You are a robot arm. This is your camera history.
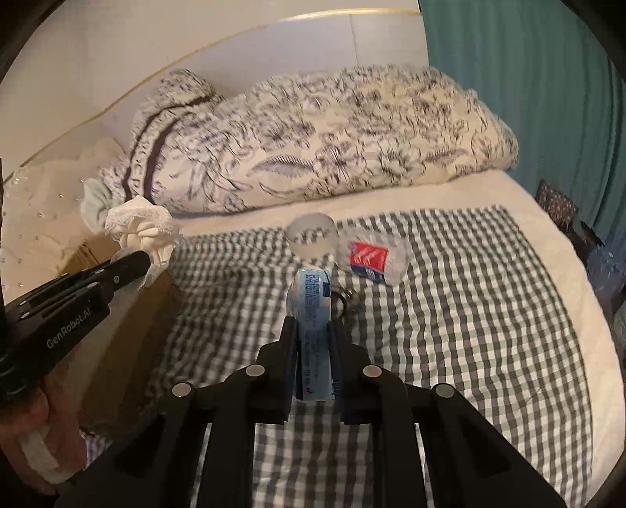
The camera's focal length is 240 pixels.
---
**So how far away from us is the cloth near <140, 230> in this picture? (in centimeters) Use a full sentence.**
The cloth near <140, 230> has a depth from the camera of 15.0 cm.

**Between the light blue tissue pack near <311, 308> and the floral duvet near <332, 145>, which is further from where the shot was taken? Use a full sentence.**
Between the light blue tissue pack near <311, 308> and the floral duvet near <332, 145>, the one that lies farther from the camera is the floral duvet.

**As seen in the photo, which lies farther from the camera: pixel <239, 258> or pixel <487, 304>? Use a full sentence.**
Comparing how far pixel <239, 258> and pixel <487, 304> are from the camera, the farther is pixel <239, 258>.

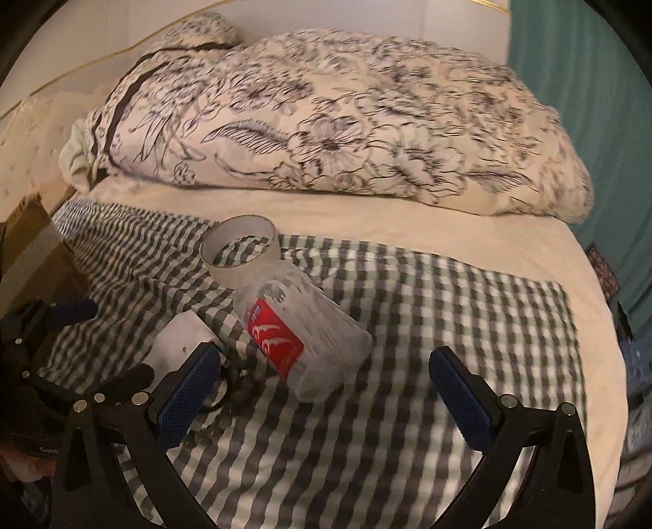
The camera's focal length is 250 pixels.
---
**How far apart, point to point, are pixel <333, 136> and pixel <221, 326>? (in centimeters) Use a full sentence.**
A string stretched from pixel <333, 136> to pixel <221, 326> would measure 25.3 cm.

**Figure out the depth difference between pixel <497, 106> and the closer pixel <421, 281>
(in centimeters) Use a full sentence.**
Along the depth axis, pixel <497, 106> lies beyond pixel <421, 281> by 4.8 cm.

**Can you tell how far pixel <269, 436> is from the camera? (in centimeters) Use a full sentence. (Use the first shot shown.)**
The z-distance from the camera to pixel <269, 436> is 19.4 cm.

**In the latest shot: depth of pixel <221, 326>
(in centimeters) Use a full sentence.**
Pixel <221, 326> is at a depth of 19.7 cm.

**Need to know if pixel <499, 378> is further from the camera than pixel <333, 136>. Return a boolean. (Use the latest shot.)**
False

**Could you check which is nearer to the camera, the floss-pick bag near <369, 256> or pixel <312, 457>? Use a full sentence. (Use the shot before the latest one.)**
Between the floss-pick bag near <369, 256> and pixel <312, 457>, the lens is nearest to pixel <312, 457>.

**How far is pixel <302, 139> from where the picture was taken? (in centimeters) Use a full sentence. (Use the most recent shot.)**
Relative to the camera, pixel <302, 139> sits at a depth of 28.8 cm.

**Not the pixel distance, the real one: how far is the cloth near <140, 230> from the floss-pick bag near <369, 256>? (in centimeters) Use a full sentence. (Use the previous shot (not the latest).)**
The segment joining the cloth near <140, 230> and the floss-pick bag near <369, 256> has a length of 24.4 cm.

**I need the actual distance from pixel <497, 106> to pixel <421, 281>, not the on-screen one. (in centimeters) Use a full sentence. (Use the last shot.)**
The segment joining pixel <497, 106> and pixel <421, 281> has a length of 33.8 cm.

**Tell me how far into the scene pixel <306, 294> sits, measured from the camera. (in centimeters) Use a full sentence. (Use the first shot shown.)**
In camera coordinates, pixel <306, 294> has a depth of 12.6 cm.

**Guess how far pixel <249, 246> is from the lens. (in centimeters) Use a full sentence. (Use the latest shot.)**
The depth of pixel <249, 246> is 27.1 cm.

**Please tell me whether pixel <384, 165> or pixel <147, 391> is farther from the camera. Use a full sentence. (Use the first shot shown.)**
Out of pixel <384, 165> and pixel <147, 391>, the one further from the camera is pixel <384, 165>.

